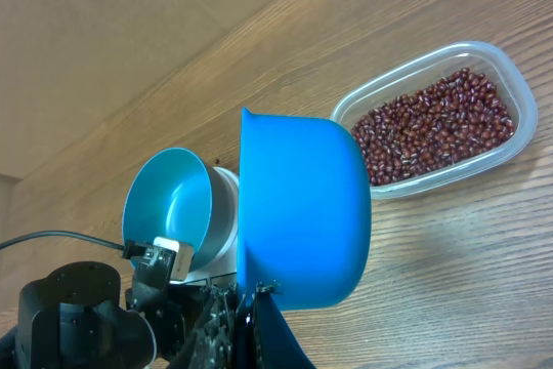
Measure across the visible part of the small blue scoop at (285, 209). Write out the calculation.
Real size ≈ 3.8 cm
Opposite edges: (239, 209), (369, 211)
Size in pixels = √((369 - 239)² + (211 - 209)²) = 130 px
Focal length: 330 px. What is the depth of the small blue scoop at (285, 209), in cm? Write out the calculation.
Depth = focal length × real size / size in pixels = 330 × 3.8 / 130 = 9.6 cm
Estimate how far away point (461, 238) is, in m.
0.311
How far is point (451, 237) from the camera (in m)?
0.316
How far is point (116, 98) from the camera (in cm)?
71.4
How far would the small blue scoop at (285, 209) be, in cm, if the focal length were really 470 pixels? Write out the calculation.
Depth = focal length × real size / size in pixels = 470 × 3.8 / 130 = 13.7 cm
